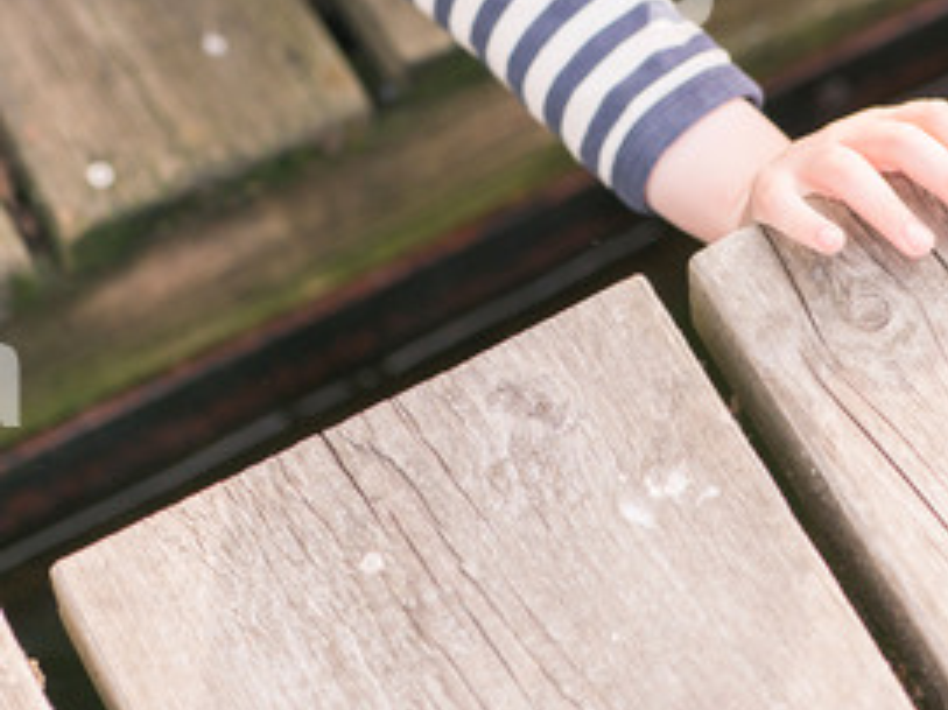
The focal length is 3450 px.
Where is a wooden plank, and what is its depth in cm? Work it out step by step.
Pixel: (487, 561)
Opposite edges: (61, 596), (802, 540)
Size in the image = sqrt((802 - 61)^2 + (596 - 540)^2) = 743 px
Physical size ≈ 16.5 cm
Distance = focal length * physical size / size in the image = 3450 * 16.5 / 743 = 76.6 cm
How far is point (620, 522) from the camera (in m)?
0.770
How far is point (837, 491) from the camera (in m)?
0.774
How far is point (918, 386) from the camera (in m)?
0.785
